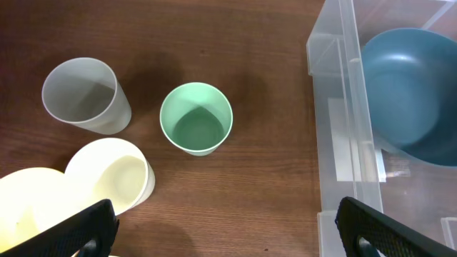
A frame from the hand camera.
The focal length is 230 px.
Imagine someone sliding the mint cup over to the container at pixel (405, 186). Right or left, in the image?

Right.

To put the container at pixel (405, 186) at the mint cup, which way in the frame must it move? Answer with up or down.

Up.

